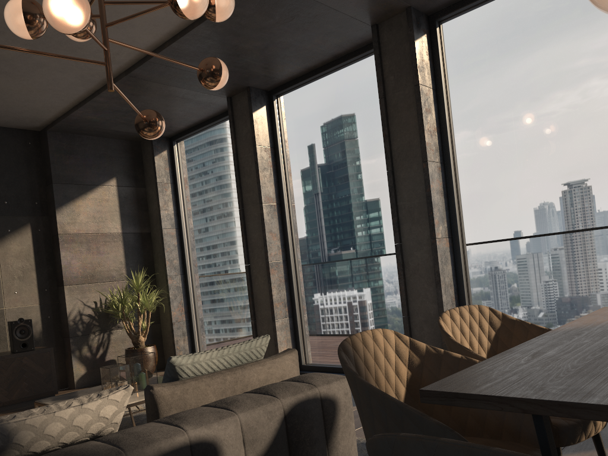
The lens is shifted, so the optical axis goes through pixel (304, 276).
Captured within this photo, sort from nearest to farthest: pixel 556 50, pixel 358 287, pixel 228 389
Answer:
pixel 228 389 < pixel 556 50 < pixel 358 287

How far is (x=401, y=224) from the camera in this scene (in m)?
4.28

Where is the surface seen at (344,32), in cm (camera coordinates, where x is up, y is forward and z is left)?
(203, 437, -34)

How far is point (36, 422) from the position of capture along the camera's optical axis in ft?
5.04

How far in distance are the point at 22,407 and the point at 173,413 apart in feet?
13.8

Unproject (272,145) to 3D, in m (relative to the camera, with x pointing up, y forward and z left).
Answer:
(1.38, 5.52, 0.33)

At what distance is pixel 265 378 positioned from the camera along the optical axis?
7.46 ft

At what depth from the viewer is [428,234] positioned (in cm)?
412

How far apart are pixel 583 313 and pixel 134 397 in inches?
125

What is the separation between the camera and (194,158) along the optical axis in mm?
6592

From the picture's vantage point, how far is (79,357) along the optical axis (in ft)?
20.1

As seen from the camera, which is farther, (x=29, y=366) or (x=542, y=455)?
(x=29, y=366)

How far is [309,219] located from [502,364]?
164 inches

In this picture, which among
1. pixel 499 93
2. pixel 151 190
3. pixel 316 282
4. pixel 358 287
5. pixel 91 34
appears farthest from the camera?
pixel 151 190

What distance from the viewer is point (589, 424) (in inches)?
68.8

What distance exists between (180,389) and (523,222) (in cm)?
294

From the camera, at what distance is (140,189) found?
6865mm

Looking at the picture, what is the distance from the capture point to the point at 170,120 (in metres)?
6.16

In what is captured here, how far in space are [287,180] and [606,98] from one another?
9.83 ft

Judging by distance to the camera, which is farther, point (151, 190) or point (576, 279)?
point (151, 190)

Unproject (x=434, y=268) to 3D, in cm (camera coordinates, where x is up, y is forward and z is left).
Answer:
(6, 407, -102)

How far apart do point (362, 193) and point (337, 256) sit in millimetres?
667

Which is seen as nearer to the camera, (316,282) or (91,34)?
(91,34)
